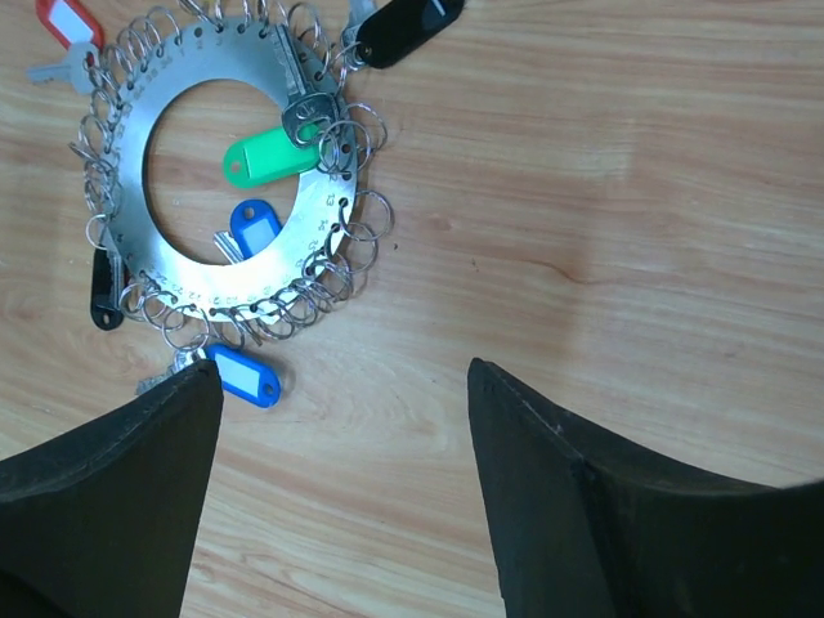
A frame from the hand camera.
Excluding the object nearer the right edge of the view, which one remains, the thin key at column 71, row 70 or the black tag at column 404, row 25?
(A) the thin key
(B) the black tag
A
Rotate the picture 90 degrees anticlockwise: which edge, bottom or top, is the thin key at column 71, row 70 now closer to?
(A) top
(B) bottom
B
